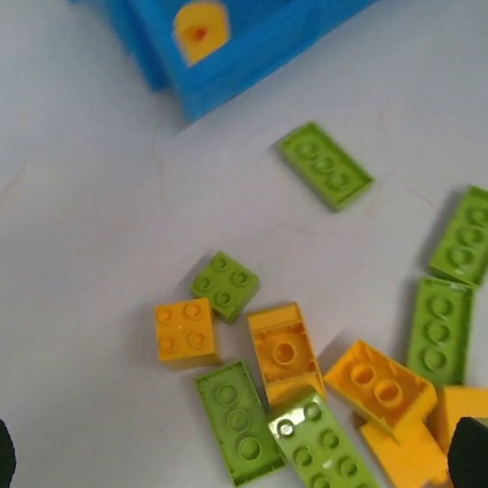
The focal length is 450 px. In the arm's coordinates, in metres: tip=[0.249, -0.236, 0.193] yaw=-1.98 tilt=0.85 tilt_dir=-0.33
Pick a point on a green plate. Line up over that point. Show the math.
Green plate: at (242, 422)
Where the gripper would land: (259, 454)
Gap right in the image ≈ -0.009 m
Gap up in the image ≈ 0.017 m
Image right, in the arm's axes = (cos(yaw), sin(yaw)) = (cos(-1.98), sin(-1.98)) = (-0.398, -0.917)
Image up, in the arm's axes = (-sin(yaw), cos(yaw)) = (0.917, -0.398)
Move = gap right × image right + gap up × image up = -0.009 × (-0.398, -0.917) + 0.017 × (0.917, -0.398) = (0.019, 0.001) m
Goal = tip + move = (0.249, -0.236) + (0.019, 0.001) = (0.268, -0.235) m
Length of the move = √(0.019² + 0.001²) = 0.019 m
Already lined up (within 0.02 m)? 0.019 < 0.02, so yes
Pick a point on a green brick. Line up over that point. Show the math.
Green brick: at (327, 458)
Where the gripper would land: (259, 454)
Gap right in the image ≈ 0.034 m
Gap up in the image ≈ -0.003 m
Image right, in the arm's axes = (cos(yaw), sin(yaw)) = (cos(-1.98), sin(-1.98)) = (-0.398, -0.917)
Image up, in the arm's axes = (-sin(yaw), cos(yaw)) = (0.917, -0.398)
Move = gap right × image right + gap up × image up = 0.034 × (-0.398, -0.917) + (-0.003) × (0.917, -0.398) = (-0.016, -0.030) m
Goal = tip + move = (0.249, -0.236) + (-0.016, -0.030) = (0.233, -0.266) m
Length of the move = √((-0.016)² + (-0.030)²) = 0.034 m
Already lined up (within 0.02 m)? 0.034 ≥ 0.02, so no
